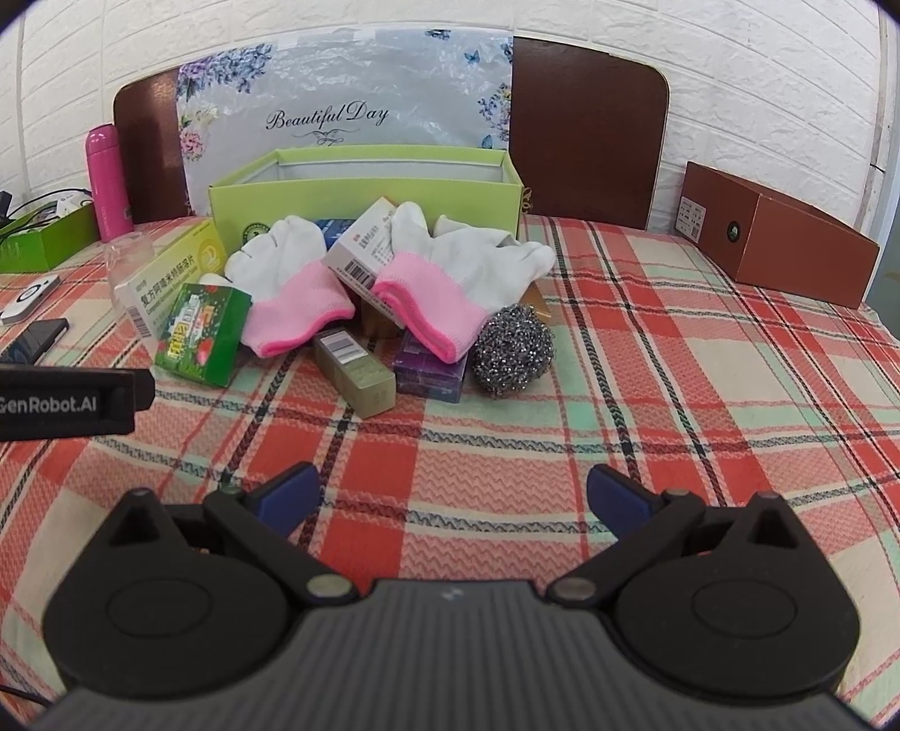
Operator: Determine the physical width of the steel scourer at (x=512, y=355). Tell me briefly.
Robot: Close to 5.3 centimetres.
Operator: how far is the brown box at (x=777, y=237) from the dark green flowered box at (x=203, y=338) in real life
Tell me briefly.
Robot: Roughly 55.7 centimetres.
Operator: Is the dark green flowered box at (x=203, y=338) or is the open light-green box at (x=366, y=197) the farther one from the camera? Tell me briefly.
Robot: The open light-green box is the farther one.
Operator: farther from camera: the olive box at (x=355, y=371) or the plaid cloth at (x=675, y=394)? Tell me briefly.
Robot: The plaid cloth, by depth.
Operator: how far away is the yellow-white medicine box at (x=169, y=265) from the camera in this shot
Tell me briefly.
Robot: The camera is 25.1 centimetres from the yellow-white medicine box at (x=169, y=265).
